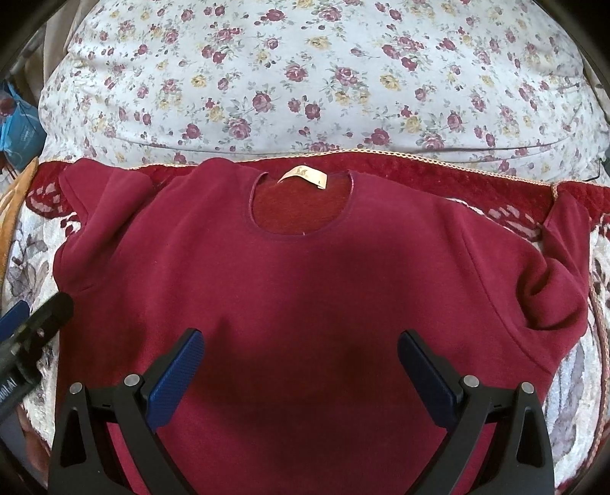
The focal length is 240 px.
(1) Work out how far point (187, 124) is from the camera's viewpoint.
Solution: Depth: 0.271 m.
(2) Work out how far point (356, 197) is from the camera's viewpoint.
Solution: Depth: 0.197 m.
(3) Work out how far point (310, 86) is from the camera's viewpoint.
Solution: Depth: 0.234 m.
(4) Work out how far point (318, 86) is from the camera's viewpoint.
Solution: Depth: 0.233 m.
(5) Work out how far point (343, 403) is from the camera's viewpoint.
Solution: Depth: 0.107 m.
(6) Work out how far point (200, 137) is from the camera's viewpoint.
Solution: Depth: 0.283 m.
